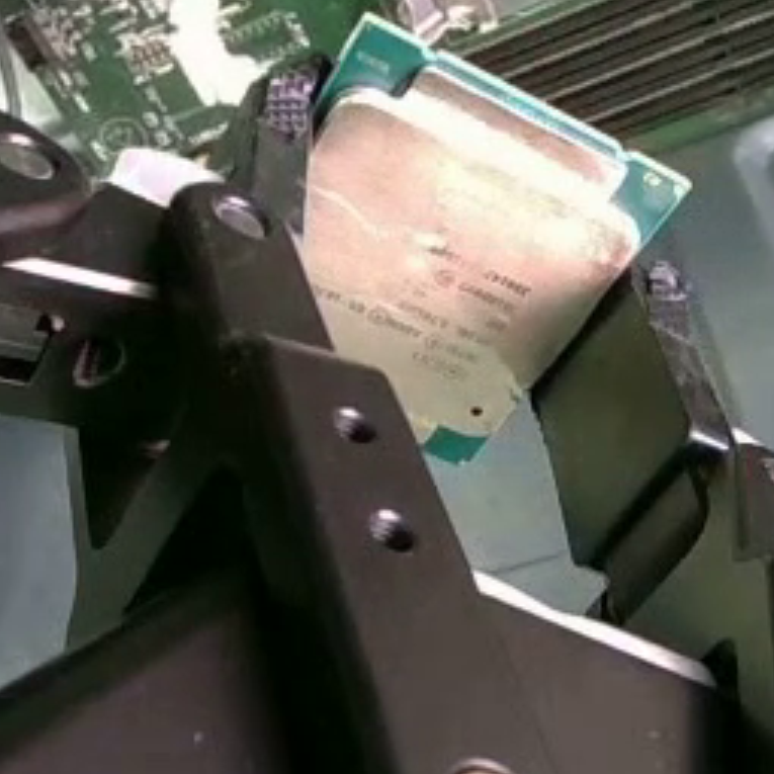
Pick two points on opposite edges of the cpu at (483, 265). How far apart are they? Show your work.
Physical size ~ 4.2 cm
Opposite edges: (310, 150), (578, 329)
Apparent size = sqrt((578 - 310)**2 + (329 - 150)**2) = 322 px
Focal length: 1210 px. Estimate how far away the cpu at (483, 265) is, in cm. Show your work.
Depth = focal length * physical size / apparent size = 1210 * 4.2 / 322 = 15.8 cm
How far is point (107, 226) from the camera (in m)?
0.117
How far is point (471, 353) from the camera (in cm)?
15.7
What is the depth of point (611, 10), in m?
0.292
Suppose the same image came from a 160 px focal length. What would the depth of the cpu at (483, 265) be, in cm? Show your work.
Depth = focal length * physical size / apparent size = 160 * 4.2 / 322 = 2.1 cm
